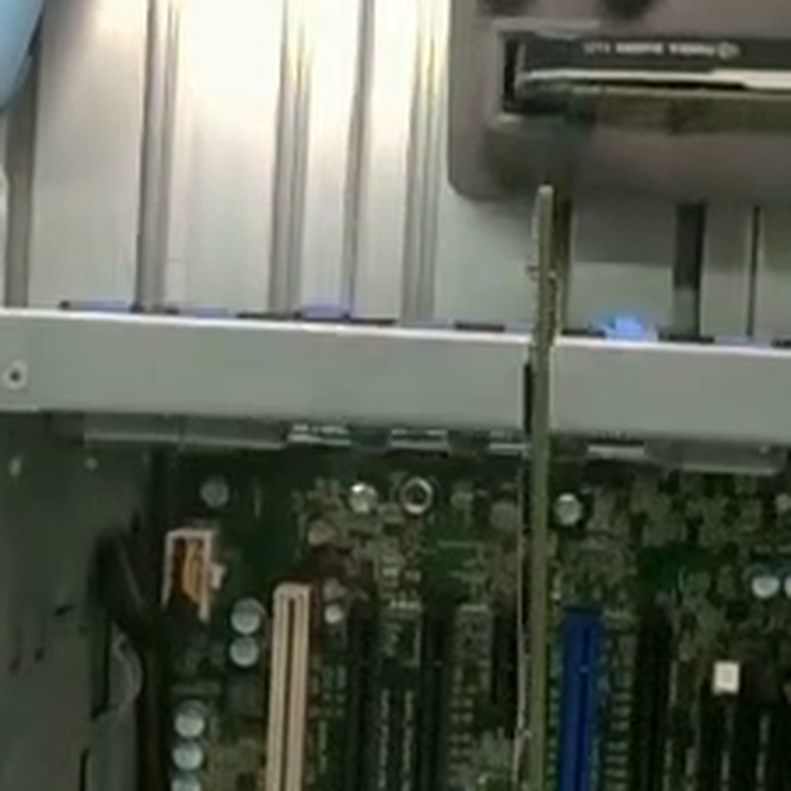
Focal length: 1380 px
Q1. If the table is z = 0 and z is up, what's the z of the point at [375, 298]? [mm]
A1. 0

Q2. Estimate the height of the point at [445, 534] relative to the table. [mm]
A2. 20

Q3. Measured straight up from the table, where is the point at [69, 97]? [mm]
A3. 0

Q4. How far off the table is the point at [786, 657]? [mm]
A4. 29

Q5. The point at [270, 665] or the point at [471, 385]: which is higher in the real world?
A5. point at [471, 385]

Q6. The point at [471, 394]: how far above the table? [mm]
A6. 171

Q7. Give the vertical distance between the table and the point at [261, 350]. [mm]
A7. 170

